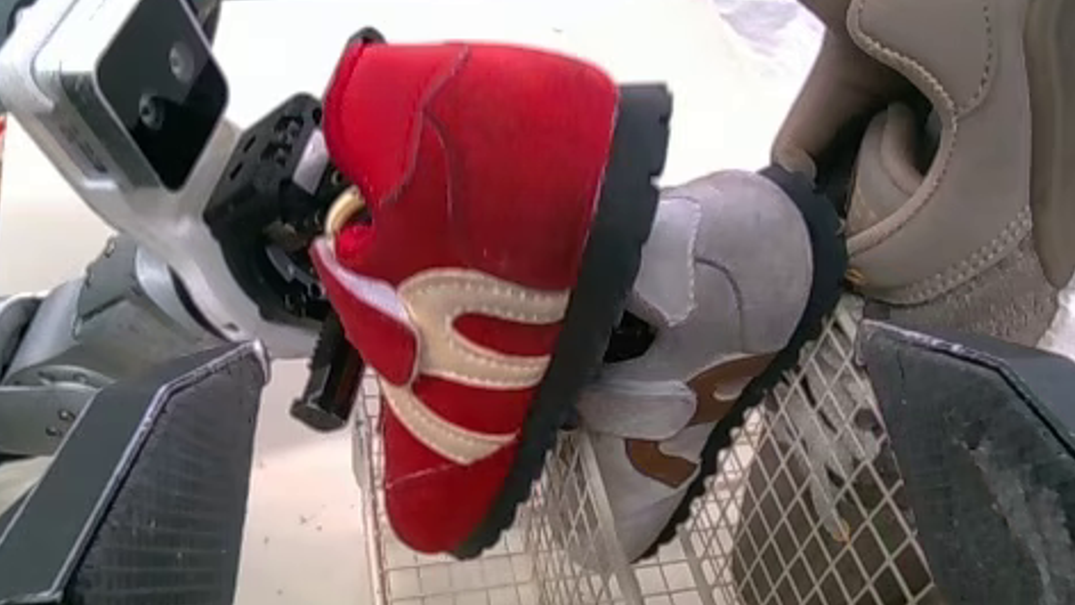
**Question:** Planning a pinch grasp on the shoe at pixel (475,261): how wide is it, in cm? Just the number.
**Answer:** 6

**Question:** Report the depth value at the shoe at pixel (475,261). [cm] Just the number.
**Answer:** 17

